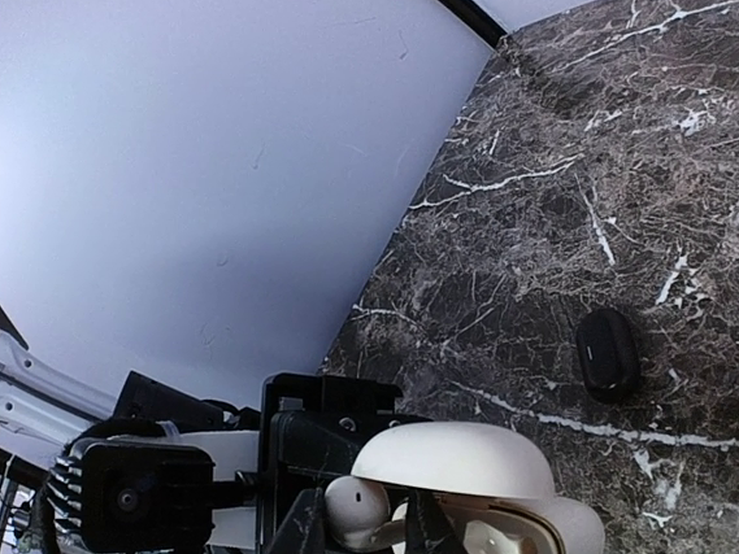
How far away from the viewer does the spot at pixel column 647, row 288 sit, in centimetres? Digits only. 26.6
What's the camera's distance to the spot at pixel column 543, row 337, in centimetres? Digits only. 32.6
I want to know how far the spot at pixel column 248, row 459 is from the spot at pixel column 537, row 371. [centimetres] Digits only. 22.9
